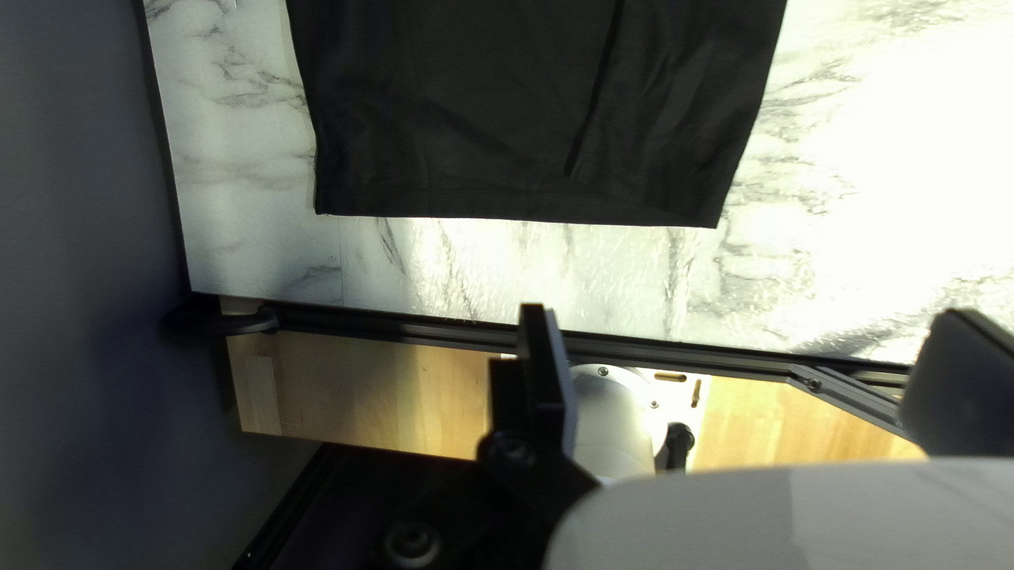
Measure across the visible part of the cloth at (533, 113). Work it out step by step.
Actual span ≈ 34.6 cm
Endpoints: (311, 113), (756, 113)
Span in the image = 756 - 311 = 445 px
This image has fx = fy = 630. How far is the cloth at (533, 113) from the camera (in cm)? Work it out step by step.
Distance from the camera = focal length * actual span / span in the image = 630 * 34.6 / 445 = 49.0 cm
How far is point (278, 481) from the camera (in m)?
0.886
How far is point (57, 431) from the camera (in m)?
0.499
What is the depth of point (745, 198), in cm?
49.2
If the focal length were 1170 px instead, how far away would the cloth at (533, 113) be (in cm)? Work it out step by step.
Distance from the camera = focal length * actual span / span in the image = 1170 * 34.6 / 445 = 91.0 cm
